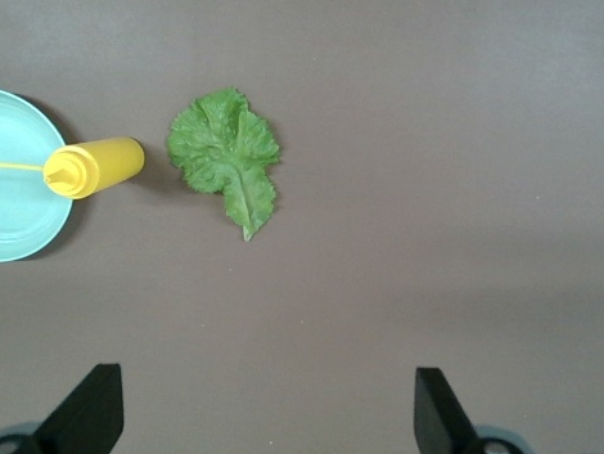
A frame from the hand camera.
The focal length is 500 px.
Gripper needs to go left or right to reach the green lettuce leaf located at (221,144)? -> left
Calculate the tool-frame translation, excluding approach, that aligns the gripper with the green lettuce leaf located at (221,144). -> left: 8.0 centimeters, up: 7.3 centimeters
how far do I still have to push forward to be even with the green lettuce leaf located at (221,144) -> about 40.3 centimeters
